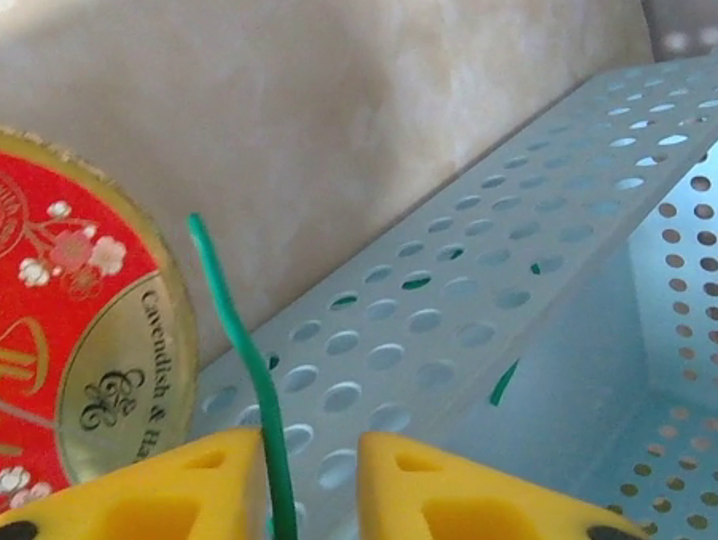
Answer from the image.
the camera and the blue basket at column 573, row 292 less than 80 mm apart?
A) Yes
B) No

B)

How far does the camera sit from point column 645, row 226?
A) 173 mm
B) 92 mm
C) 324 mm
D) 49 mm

C)

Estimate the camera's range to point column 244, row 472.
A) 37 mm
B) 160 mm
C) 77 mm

C)

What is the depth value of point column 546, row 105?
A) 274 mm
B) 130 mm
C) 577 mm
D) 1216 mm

A)

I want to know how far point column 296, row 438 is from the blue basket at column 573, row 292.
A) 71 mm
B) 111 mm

A)

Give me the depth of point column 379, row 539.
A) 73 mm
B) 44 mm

A)

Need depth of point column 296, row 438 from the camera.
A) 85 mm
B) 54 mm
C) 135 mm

C)

